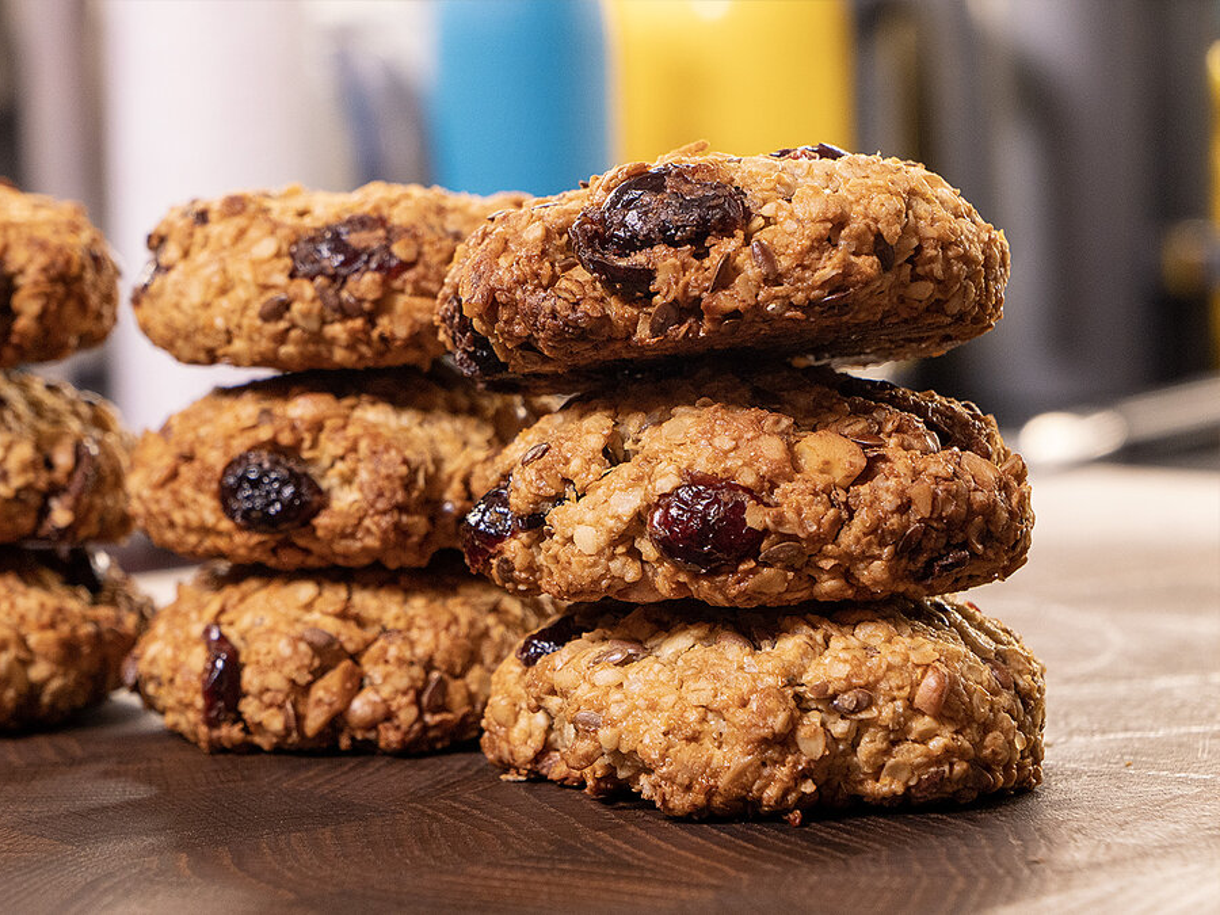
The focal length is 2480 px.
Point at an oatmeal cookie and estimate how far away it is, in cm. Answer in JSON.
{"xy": [725, 267], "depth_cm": 29.4}
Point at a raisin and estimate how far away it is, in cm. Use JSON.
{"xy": [652, 224], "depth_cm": 29.9}
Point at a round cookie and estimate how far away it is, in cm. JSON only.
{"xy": [751, 491], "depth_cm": 30.1}
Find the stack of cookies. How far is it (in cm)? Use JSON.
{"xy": [747, 487], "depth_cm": 30.1}
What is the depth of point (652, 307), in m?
0.301
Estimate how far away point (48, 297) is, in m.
0.373
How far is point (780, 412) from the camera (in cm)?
31.3
